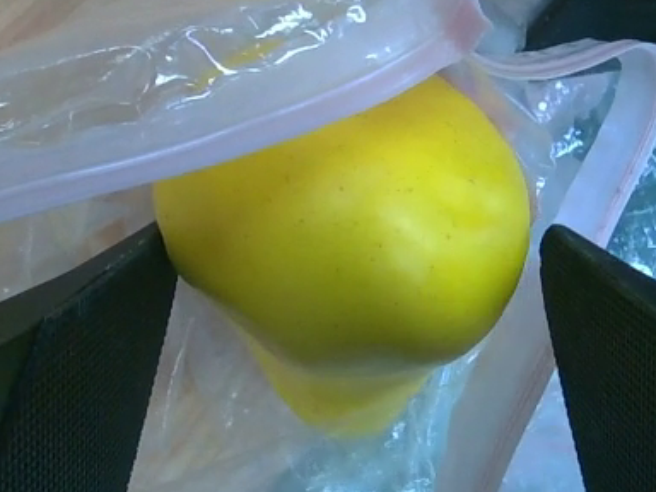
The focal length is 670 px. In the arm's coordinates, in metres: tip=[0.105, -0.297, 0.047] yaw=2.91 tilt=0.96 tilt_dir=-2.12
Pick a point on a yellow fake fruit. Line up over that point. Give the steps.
Yellow fake fruit: pixel (361, 245)
Where the gripper would land: (358, 248)
Offset right in the image ≈ -0.014 m
Offset up in the image ≈ 0.005 m
Image right, in the arm's axes = (cos(yaw), sin(yaw)) = (cos(2.91), sin(2.91)) = (-0.973, 0.230)
Image up, in the arm's axes = (-sin(yaw), cos(yaw)) = (-0.230, -0.973)
Move = offset right × image right + offset up × image up = -0.014 × (-0.973, 0.230) + 0.005 × (-0.230, -0.973) = (0.012, -0.008) m
Target = tip + move = (0.105, -0.297) + (0.012, -0.008) = (0.117, -0.305) m
Distance to move = √(0.012² + (-0.008)²) = 0.014 m
Lined up already (within 0.02 m)? 0.014 < 0.02, so yes
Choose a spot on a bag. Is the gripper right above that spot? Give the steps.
Bag: pixel (46, 99)
Where the gripper would land: (358, 248)
Offset right in the image ≈ -0.066 m
Offset up in the image ≈ 0.034 m
Image right, in the arm's axes = (cos(yaw), sin(yaw)) = (cos(2.91), sin(2.91)) = (-0.973, 0.230)
Image up, in the arm's axes = (-sin(yaw), cos(yaw)) = (-0.230, -0.973)
Move = offset right × image right + offset up × image up = -0.066 × (-0.973, 0.230) + 0.034 × (-0.230, -0.973) = (0.056, -0.048) m
Target = tip + move = (0.105, -0.297) + (0.056, -0.048) = (0.161, -0.345) m
Distance to move = √(0.056² + (-0.048)²) = 0.074 m
Lined up (within 0.02 m)? 0.074 ≥ 0.02, so no
